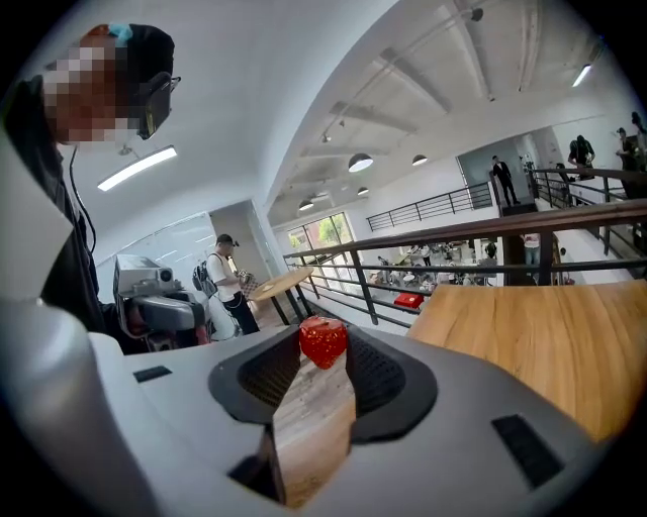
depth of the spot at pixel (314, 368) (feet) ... 4
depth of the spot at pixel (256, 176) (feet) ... 9
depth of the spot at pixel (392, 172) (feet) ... 19
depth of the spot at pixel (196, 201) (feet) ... 8
